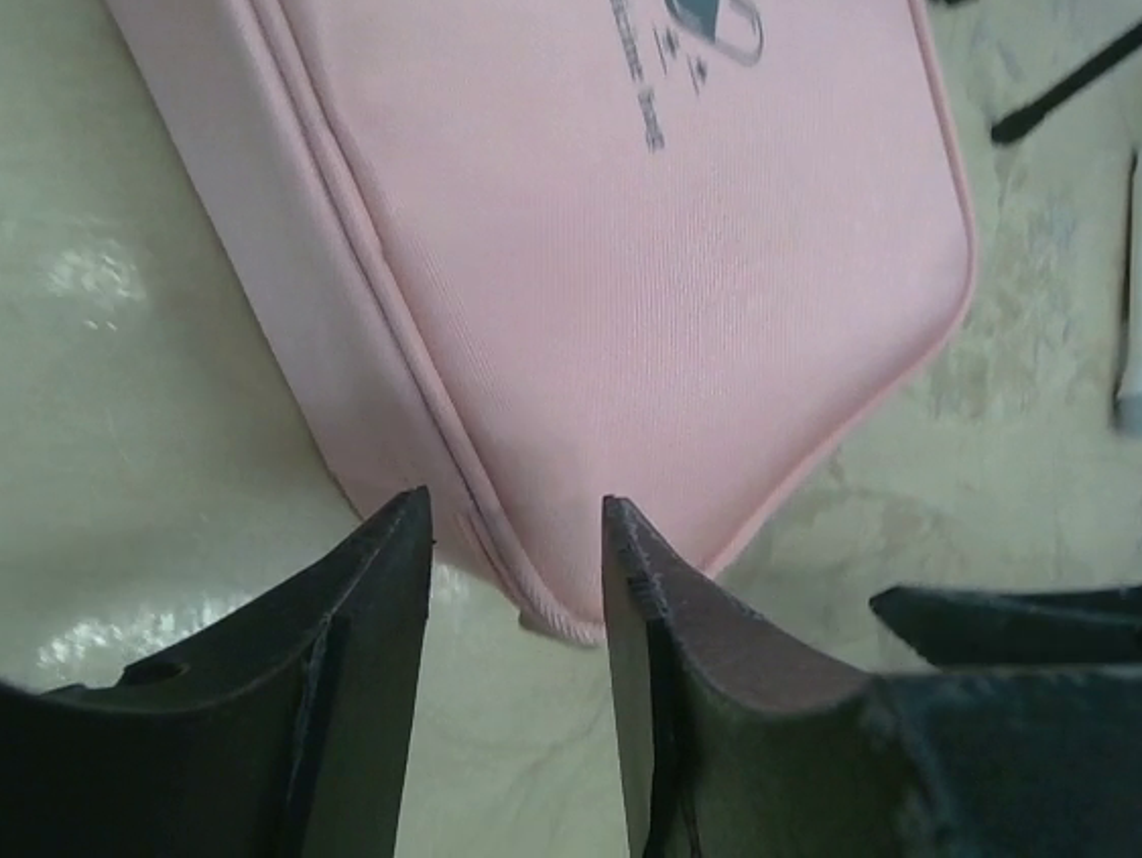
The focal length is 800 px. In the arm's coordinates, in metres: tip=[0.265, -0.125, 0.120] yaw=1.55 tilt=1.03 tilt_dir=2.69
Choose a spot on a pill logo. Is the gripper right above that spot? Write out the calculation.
Pill logo: pixel (704, 5)
Where the gripper would land: (467, 499)
Offset right in the picture ≈ 0.064 m
Offset up in the picture ≈ 0.123 m
Picture right, in the arm's axes = (cos(yaw), sin(yaw)) = (cos(1.55), sin(1.55)) = (0.021, 1.000)
Picture up, in the arm's axes = (-sin(yaw), cos(yaw)) = (-1.000, 0.021)
Move = offset right * picture right + offset up * picture up = 0.064 * (0.021, 1.000) + 0.123 * (-1.000, 0.021) = (-0.122, 0.067) m
Goal = tip + move = (0.265, -0.125) + (-0.122, 0.067) = (0.143, -0.058) m
Length of the move = sqrt((-0.122)^2 + 0.067^2) = 0.139 m
Lined up (within 0.02 m)? 0.139 >= 0.02, so no
